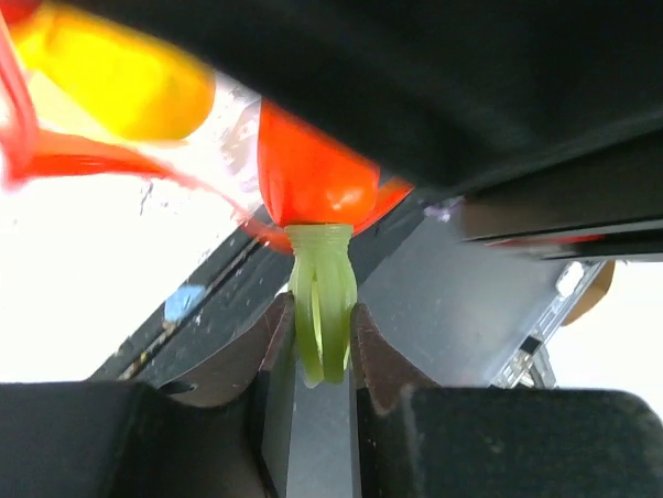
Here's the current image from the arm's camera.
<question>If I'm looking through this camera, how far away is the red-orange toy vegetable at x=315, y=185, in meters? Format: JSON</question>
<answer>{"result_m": 0.130}</answer>
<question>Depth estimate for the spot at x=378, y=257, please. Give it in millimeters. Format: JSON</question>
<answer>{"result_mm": 464}</answer>
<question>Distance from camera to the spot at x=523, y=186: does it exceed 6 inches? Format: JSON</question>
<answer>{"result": false}</answer>
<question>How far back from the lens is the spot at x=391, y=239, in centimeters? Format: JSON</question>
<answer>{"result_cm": 46.6}</answer>
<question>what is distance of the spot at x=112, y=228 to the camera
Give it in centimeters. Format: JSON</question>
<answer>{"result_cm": 30.5}</answer>
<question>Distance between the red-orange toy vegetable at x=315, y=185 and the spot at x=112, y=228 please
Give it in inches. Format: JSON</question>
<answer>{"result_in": 9.0}</answer>
